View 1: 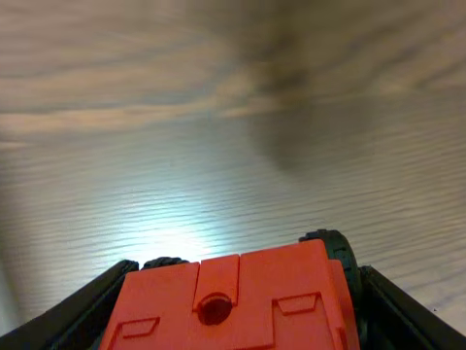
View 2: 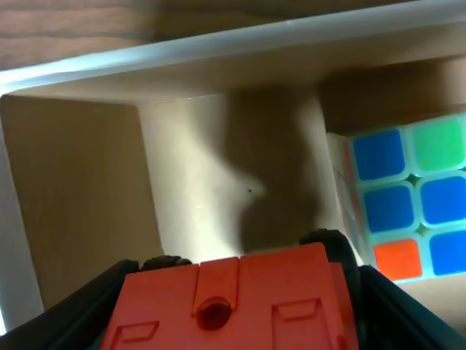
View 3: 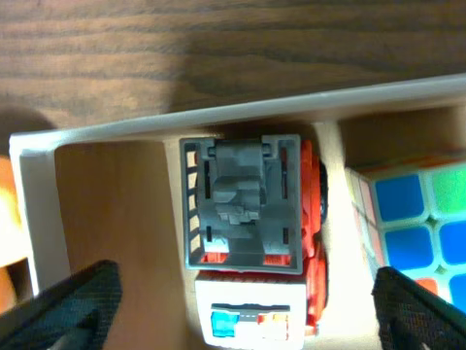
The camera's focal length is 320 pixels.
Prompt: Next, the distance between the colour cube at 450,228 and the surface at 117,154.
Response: 13.1 centimeters

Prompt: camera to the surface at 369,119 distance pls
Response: 16.4 centimeters

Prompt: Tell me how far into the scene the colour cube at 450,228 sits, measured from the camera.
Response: 10.8 centimeters

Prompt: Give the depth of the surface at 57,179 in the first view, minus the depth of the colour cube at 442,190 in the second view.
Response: 13.8 centimeters

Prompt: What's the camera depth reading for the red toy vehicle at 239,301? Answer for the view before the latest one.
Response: 6.8 centimeters

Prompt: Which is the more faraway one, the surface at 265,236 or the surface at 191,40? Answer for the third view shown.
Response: The surface at 191,40

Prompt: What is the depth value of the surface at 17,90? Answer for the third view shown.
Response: 20.1 centimeters

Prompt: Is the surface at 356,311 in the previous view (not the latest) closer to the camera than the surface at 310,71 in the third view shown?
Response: Yes

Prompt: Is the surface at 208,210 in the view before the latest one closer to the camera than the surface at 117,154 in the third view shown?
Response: No

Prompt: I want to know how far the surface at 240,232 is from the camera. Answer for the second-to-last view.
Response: 17.9 centimeters

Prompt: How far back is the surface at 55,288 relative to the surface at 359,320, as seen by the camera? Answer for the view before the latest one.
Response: 3.8 centimeters

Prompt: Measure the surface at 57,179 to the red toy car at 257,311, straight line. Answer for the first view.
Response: 22.5 centimeters

